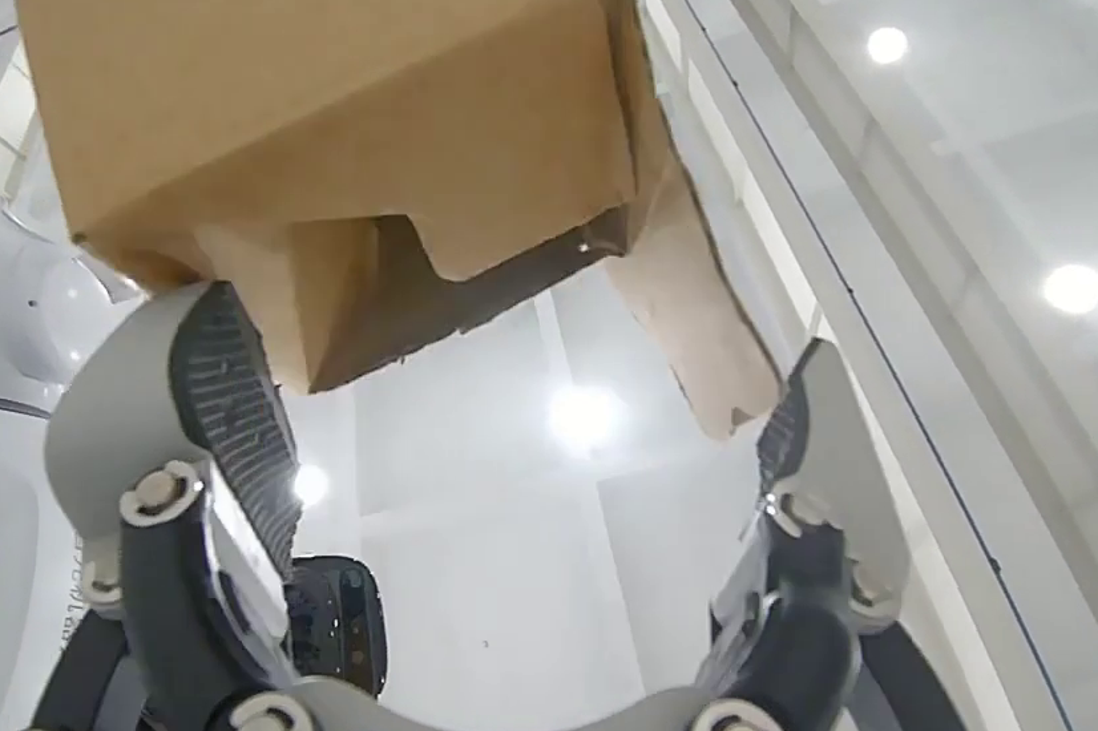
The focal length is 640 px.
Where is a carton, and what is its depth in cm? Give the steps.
Position in the image: (303, 5)
Edges: (52, 163), (637, 12)
Apparent size = √((637 - 52)² + (163 - 12)²) = 604 px
True size ≈ 8.4 cm
Distance = focal length · true size / apparent size = 640 · 8.4 / 604 = 8.9 cm
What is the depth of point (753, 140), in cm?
481.4
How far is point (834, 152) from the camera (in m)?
4.750
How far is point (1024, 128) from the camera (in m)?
3.857
